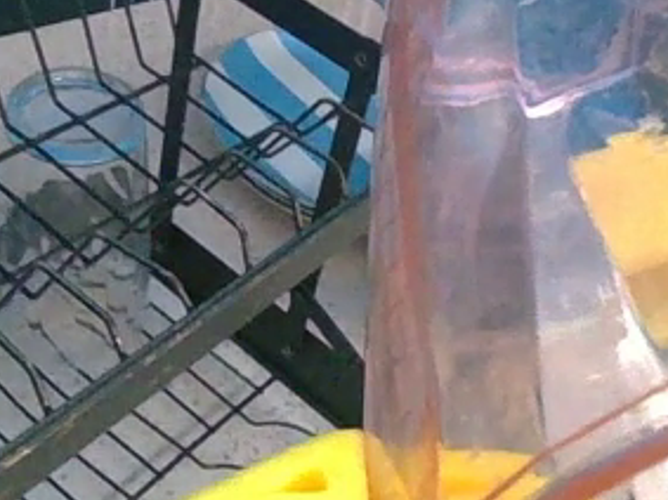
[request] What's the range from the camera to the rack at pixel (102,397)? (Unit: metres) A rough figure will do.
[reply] 0.22 m
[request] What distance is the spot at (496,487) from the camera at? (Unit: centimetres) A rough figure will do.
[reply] 7 cm
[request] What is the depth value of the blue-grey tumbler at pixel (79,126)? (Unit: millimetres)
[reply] 413 mm
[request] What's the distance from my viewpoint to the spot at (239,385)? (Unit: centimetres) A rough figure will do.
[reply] 51 cm
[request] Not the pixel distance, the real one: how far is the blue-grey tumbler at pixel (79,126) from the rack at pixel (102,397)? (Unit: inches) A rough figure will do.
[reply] 9 in
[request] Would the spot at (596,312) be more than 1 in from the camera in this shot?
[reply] Yes
